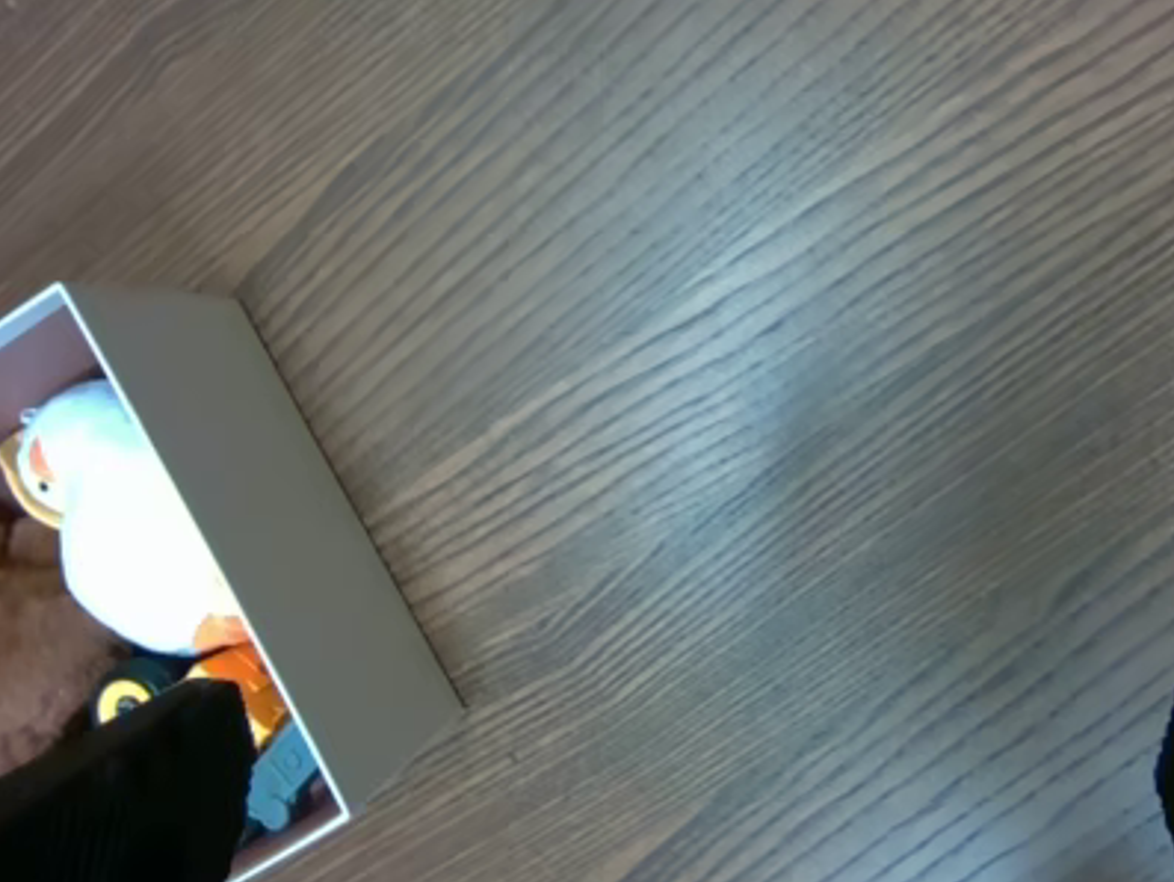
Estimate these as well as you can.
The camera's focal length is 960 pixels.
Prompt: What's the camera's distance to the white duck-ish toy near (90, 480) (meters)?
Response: 0.324m.

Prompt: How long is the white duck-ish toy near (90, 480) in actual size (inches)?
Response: 4.2in.

